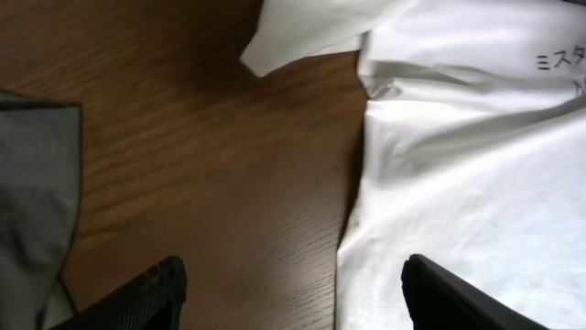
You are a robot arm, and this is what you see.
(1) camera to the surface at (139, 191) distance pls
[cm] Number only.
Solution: 23.7
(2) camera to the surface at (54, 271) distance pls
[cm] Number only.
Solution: 21.9
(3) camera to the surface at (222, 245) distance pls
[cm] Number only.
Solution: 24.3
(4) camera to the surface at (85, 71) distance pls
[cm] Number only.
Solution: 22.9
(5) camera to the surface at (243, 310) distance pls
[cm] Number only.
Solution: 24.7
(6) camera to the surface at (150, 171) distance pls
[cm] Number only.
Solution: 23.6
